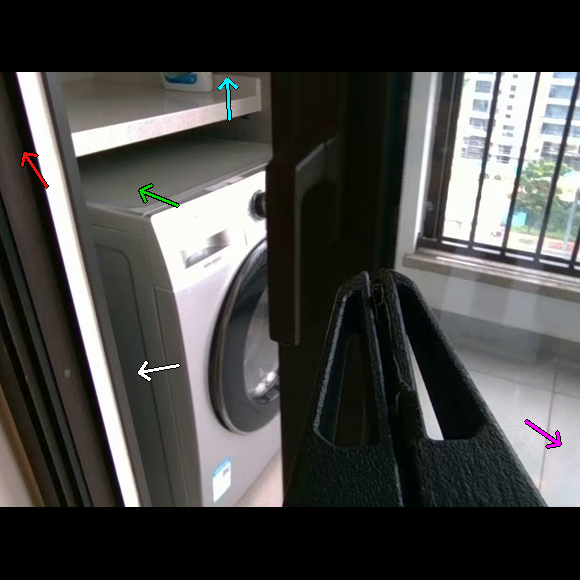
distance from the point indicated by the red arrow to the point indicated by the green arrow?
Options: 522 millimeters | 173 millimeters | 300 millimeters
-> 300 millimeters
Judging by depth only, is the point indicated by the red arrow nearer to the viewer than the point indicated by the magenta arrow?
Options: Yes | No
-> Yes
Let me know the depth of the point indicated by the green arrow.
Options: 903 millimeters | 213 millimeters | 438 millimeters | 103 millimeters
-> 903 millimeters
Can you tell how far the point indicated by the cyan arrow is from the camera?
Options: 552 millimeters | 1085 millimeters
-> 1085 millimeters
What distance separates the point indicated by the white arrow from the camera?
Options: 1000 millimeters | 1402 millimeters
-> 1000 millimeters
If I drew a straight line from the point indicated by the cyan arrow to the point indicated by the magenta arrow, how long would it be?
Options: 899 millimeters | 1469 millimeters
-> 1469 millimeters
